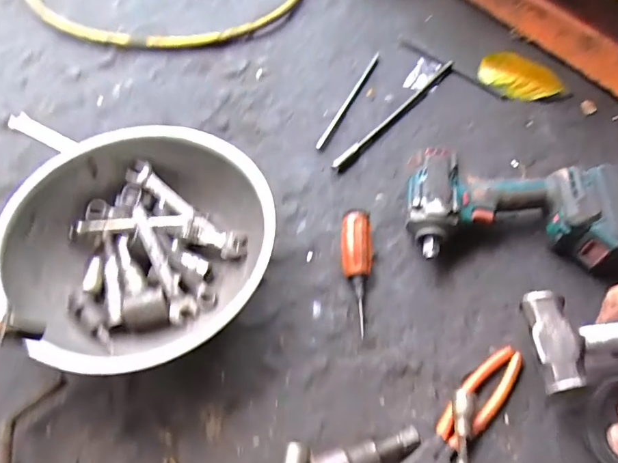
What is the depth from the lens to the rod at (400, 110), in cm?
66.3
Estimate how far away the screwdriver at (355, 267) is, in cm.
50.9
